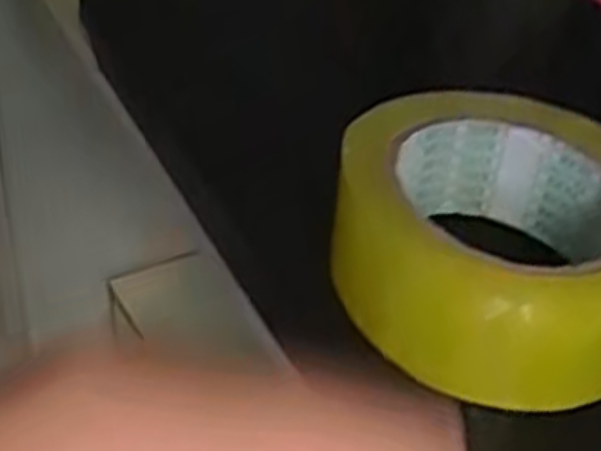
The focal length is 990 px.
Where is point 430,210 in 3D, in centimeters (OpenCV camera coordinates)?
(4.8, -0.6, 36.8)

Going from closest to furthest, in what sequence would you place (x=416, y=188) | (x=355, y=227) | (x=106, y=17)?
(x=355, y=227)
(x=416, y=188)
(x=106, y=17)

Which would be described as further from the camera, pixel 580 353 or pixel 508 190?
pixel 508 190

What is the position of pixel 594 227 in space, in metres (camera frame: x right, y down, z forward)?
(0.099, 0.001, 0.342)

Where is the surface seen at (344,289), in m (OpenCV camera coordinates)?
(0.014, 0.021, 0.324)

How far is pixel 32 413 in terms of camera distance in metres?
0.130

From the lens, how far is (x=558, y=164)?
344 millimetres

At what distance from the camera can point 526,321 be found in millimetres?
294

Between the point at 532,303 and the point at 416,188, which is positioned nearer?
the point at 532,303

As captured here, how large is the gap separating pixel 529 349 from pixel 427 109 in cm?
9.7

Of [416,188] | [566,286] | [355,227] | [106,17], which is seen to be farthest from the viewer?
[106,17]

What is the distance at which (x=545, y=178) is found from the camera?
350 mm

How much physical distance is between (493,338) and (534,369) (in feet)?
0.049

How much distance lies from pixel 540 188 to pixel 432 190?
0.038 metres

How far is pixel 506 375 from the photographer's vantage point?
301 mm

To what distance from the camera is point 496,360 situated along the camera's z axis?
30.1 centimetres

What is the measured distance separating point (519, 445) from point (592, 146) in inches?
4.08

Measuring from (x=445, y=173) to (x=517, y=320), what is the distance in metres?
0.080

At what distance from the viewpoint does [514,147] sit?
0.351m

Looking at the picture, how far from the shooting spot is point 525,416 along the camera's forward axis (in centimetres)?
30.3

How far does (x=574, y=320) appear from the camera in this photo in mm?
291

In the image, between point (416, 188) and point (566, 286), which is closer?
point (566, 286)

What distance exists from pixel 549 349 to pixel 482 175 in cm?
8.6
